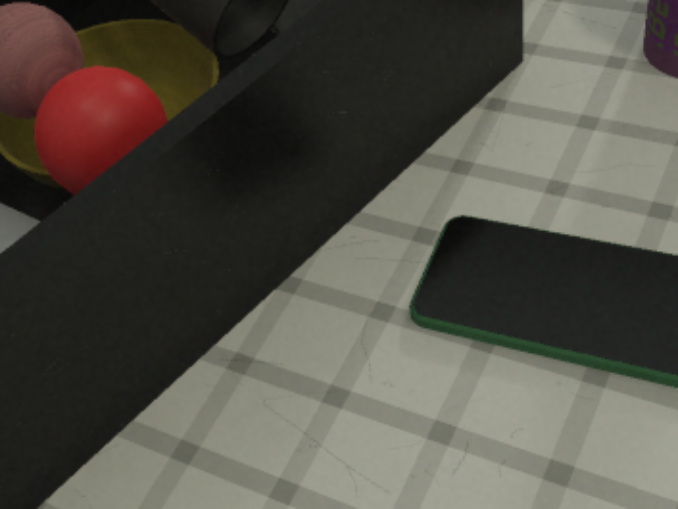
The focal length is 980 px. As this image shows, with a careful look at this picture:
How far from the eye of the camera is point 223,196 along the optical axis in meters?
0.433

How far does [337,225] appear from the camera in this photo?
0.512m

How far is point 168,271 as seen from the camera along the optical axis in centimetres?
42.7

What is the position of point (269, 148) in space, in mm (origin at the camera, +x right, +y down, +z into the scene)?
(-31, -47, 443)

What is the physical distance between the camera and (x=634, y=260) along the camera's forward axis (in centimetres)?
46.6

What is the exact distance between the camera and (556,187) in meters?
0.514

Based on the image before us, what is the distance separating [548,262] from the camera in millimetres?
472

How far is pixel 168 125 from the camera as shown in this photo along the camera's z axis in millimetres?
404

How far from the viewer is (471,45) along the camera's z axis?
0.532 metres

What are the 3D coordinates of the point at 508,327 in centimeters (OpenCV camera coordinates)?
(7.7, 3.3, 45.1)

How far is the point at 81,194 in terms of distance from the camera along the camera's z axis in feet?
1.261
